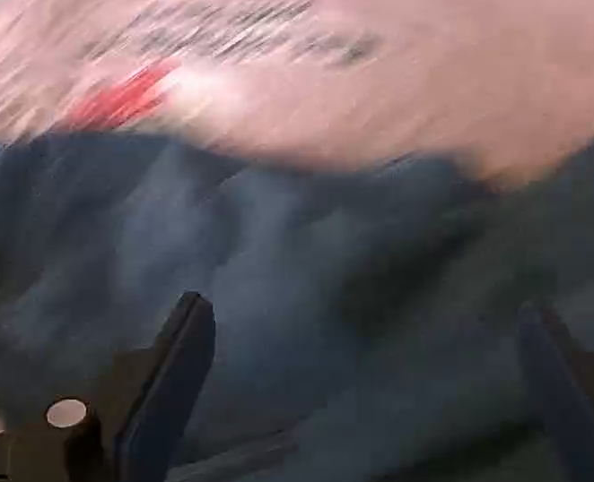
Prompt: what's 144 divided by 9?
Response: 16

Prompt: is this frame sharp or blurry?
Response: Blurry, heavy motion blur

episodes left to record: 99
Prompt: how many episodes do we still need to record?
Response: 99 episodes

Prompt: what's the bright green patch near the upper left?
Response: That patch is red, not green, and it's too smeared to identify.

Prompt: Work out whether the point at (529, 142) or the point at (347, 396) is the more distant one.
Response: The point at (529, 142)

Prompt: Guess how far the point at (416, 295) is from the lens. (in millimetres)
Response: 201 mm

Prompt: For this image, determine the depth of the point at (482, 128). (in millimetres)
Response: 254 mm

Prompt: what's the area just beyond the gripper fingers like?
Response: It's a dark blue-grey, soft-looking surface, possibly fabric, with a pinkish area behind it.

